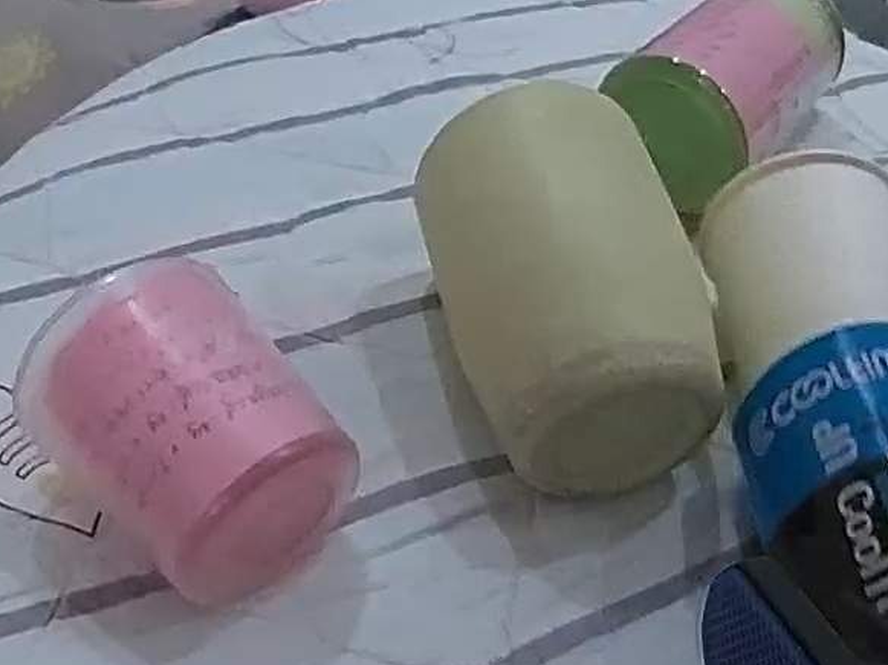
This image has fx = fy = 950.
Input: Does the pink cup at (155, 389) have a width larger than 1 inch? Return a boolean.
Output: True
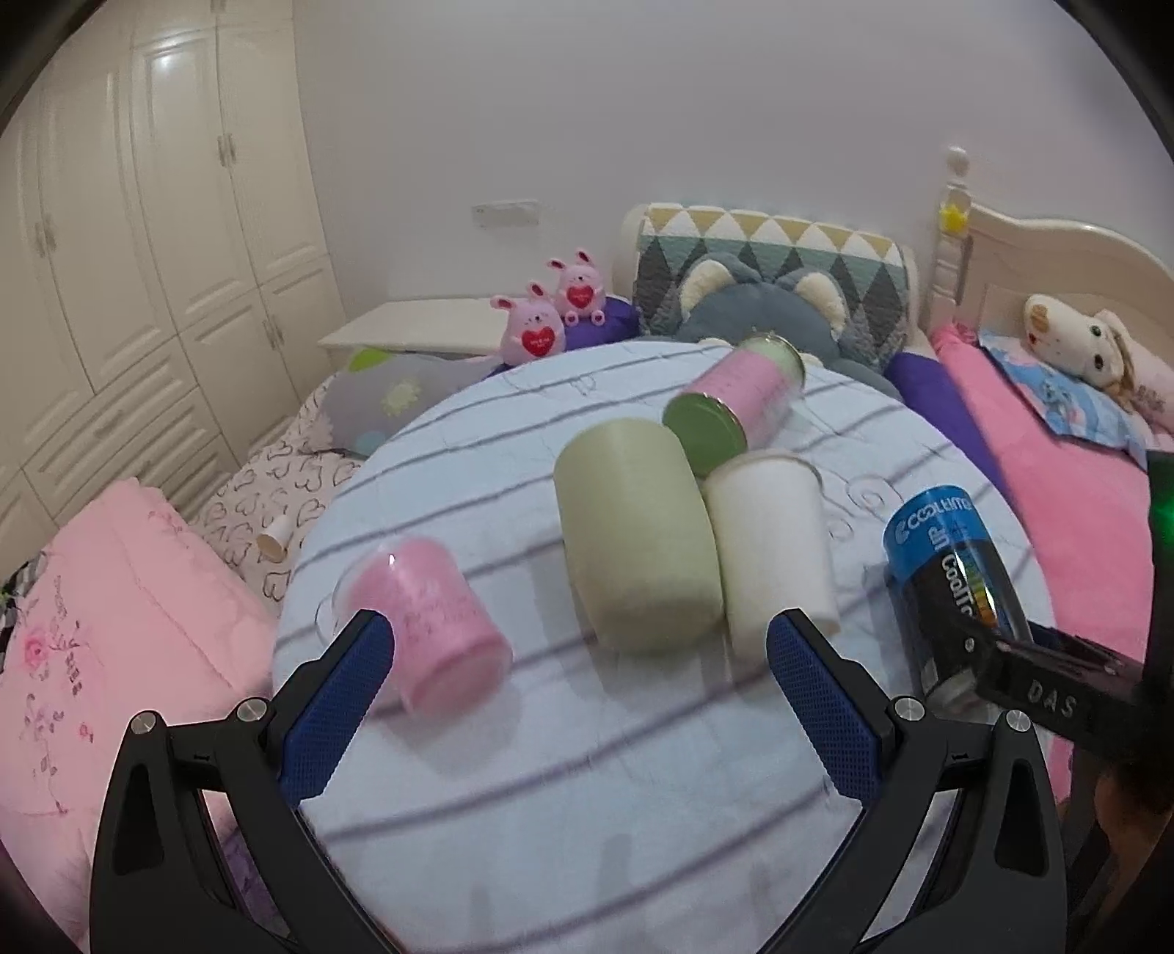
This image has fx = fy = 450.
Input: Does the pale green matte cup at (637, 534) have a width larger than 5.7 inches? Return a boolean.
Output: False
